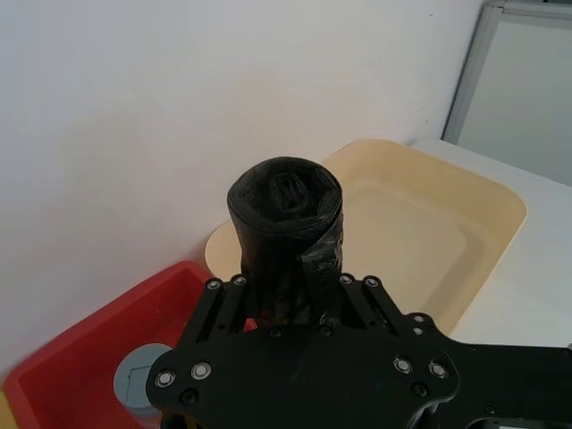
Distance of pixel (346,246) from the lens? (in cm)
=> 48.2 centimetres
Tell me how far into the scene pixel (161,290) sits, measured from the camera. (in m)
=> 0.355 metres
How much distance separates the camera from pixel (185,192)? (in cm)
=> 34.3 centimetres
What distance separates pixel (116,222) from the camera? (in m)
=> 0.303 metres
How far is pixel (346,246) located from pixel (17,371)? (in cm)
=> 37.0 centimetres
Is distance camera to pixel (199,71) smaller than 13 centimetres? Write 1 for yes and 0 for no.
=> 0
